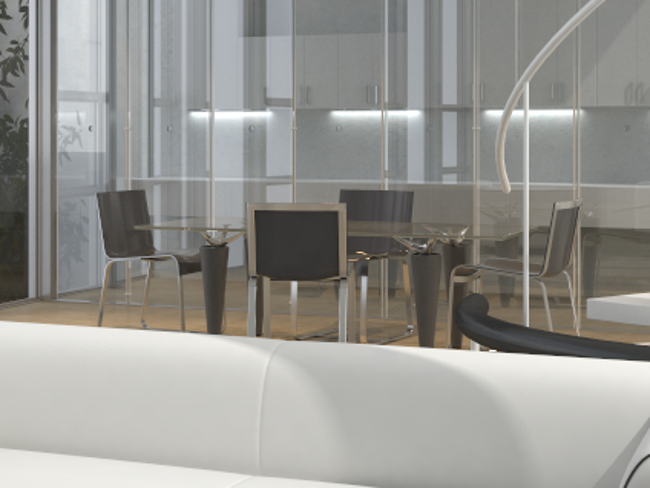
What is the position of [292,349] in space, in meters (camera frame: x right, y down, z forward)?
(-0.09, 0.29, 3.83)

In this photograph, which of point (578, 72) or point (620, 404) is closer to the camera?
point (620, 404)

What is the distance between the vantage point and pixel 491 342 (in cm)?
439

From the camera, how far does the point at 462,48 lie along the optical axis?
9.15 meters

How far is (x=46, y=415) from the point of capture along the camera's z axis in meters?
4.01

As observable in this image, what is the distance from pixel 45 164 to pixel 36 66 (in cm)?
76

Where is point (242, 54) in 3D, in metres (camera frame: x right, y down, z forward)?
(-0.59, -1.37, 9.75)

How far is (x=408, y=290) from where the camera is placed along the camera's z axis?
874 cm

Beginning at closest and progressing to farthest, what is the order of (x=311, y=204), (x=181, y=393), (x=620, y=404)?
(x=620, y=404) < (x=181, y=393) < (x=311, y=204)

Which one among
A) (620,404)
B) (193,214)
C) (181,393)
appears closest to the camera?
(620,404)

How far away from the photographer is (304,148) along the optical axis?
9.62 m

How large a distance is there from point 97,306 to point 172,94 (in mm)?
1678

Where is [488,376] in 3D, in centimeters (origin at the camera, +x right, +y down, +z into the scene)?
(42, 34, 359)

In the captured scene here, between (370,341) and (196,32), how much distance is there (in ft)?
9.27

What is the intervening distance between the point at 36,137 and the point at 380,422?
725cm

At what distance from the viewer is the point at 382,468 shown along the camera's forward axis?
143 inches

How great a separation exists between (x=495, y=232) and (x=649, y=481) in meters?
4.98

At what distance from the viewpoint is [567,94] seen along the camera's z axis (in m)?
8.97

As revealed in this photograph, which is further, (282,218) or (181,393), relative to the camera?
(282,218)

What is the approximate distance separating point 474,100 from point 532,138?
0.47 metres

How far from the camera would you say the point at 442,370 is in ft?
11.9

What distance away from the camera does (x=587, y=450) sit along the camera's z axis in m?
3.45

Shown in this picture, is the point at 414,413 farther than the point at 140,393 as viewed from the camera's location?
No
